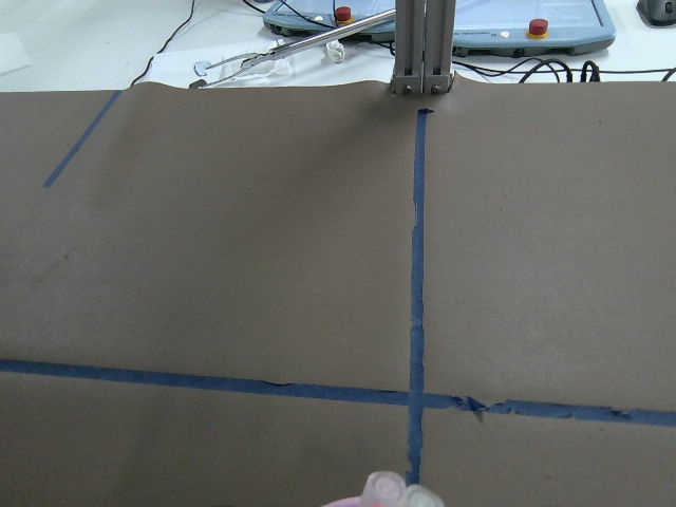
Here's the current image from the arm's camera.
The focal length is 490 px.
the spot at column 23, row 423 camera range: 35 centimeters
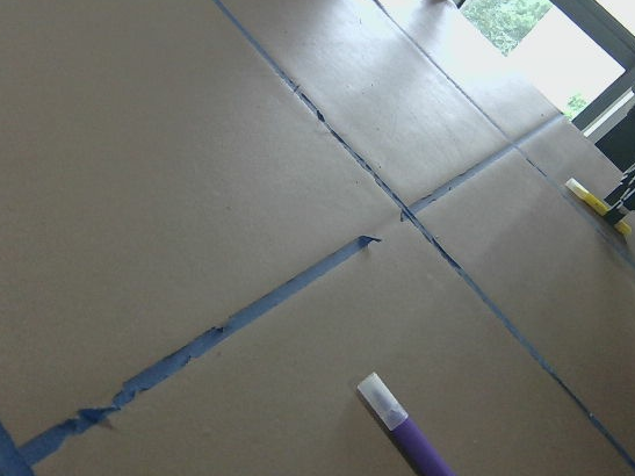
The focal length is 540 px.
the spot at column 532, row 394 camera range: 47 centimeters
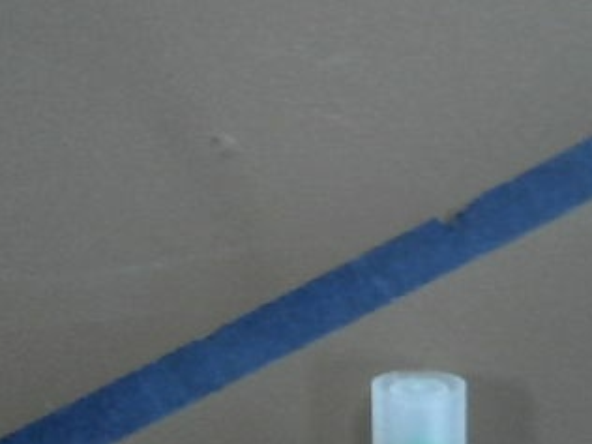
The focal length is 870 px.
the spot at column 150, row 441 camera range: 16 centimeters
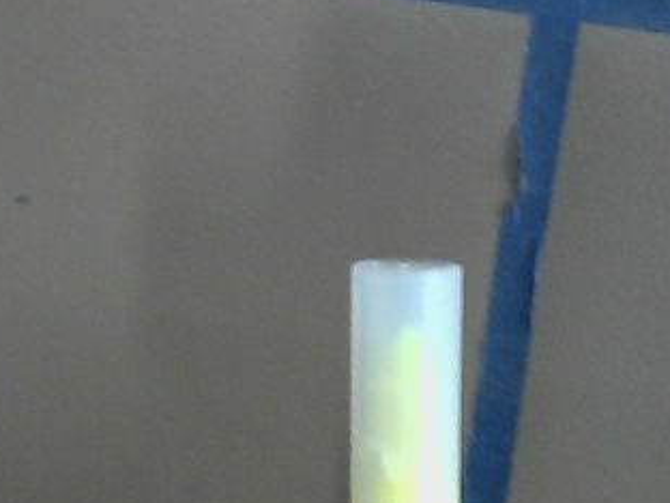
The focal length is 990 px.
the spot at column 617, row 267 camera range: 21 centimeters
